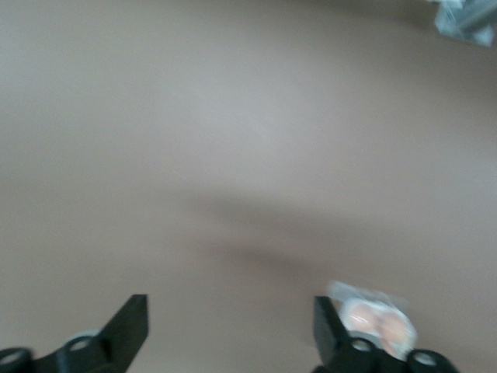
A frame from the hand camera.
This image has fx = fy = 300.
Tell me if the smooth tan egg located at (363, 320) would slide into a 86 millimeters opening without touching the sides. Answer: yep
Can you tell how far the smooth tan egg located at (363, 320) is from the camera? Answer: about 461 millimeters
